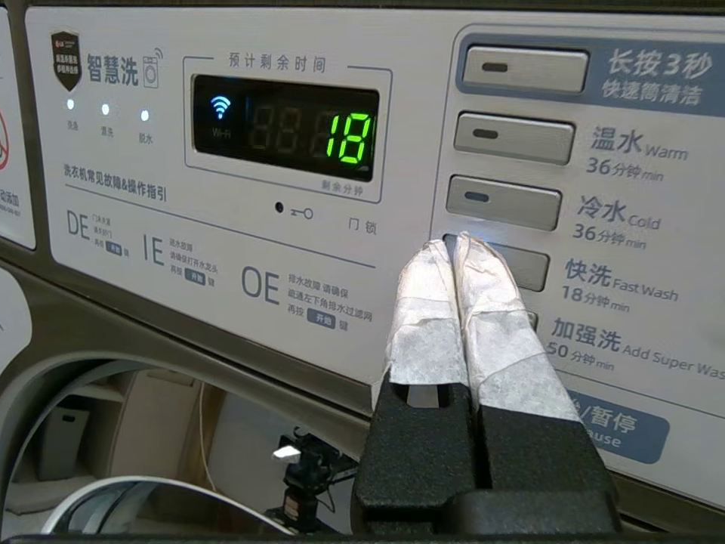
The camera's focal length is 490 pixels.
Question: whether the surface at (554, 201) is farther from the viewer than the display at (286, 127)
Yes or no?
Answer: no

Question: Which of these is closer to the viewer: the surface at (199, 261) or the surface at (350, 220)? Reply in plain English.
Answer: Pretty sure it's the surface at (350, 220).

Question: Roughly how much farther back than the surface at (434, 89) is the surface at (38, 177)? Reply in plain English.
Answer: by 9.0 cm

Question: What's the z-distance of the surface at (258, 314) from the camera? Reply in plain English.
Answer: About 19.1 cm.

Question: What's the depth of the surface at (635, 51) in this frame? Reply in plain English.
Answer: 11.6 cm or so.

